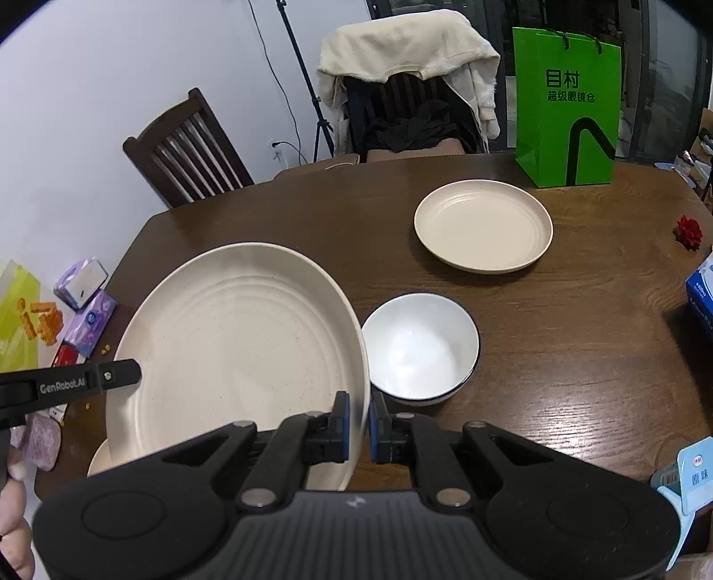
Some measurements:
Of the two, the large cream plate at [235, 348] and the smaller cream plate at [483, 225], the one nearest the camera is the large cream plate.
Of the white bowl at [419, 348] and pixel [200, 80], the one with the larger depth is pixel [200, 80].
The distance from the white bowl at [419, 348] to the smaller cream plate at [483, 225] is 225 mm.
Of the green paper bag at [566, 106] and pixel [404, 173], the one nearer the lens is the green paper bag at [566, 106].
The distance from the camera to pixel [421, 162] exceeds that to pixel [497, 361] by 248 mm.
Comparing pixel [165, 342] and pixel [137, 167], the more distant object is pixel [137, 167].
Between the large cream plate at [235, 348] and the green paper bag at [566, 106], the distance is 544 mm.
